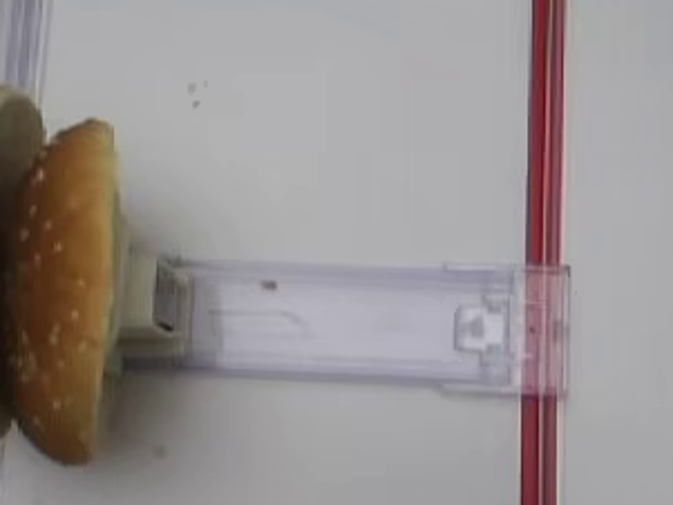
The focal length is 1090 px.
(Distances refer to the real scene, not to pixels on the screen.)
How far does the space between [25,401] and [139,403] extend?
6.7 centimetres

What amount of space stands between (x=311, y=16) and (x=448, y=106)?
51mm

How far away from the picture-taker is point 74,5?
0.348 metres

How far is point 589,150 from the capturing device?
32.9 cm

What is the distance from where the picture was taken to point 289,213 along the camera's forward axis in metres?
0.329

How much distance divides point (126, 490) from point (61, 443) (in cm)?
6.0

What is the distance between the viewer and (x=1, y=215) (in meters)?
0.259

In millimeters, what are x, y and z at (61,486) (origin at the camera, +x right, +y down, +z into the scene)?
(-80, 68, 315)

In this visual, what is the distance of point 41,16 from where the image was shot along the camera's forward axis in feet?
1.140

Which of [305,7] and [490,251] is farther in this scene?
[305,7]

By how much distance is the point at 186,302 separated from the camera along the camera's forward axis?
1.043 feet

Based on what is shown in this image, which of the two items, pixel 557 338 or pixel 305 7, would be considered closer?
pixel 557 338

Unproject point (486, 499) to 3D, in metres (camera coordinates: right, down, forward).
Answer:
(0.042, 0.070, 0.307)

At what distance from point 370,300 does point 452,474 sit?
56mm

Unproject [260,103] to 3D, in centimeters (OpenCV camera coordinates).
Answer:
(-2.3, -4.6, 33.7)

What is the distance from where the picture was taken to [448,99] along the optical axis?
335mm

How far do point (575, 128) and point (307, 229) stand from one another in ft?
0.282

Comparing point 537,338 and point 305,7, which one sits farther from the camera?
point 305,7

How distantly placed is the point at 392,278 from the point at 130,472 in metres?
0.095

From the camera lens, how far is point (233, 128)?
0.336m

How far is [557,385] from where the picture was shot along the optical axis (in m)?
0.313
